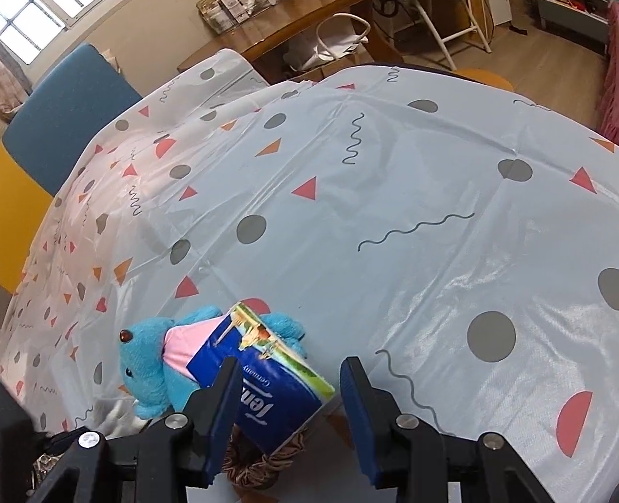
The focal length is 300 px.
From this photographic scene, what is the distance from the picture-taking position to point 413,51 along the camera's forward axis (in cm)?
121.0

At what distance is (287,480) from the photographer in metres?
0.147

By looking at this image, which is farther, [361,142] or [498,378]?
[361,142]

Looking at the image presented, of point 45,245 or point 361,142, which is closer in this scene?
point 361,142

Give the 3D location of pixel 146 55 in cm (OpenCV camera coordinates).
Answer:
(-57.1, -74.7, 80.5)

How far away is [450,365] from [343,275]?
0.314 feet

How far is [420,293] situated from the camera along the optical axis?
17.9cm

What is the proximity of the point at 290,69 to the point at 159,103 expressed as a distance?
411 mm

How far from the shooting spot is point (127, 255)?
0.307 metres

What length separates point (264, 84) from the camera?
0.548 meters

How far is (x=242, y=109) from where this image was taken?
0.436 meters

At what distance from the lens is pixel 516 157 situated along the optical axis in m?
0.197

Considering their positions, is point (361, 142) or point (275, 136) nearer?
point (361, 142)

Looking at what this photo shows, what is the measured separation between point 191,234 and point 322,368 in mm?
206

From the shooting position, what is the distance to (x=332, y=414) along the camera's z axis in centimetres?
16.2

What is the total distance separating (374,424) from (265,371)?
3.31 inches

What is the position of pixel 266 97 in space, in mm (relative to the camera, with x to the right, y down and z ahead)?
(-67, -259, 449)

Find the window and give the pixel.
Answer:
(39, 8)

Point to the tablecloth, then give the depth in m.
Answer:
(516, 285), 0.154 m
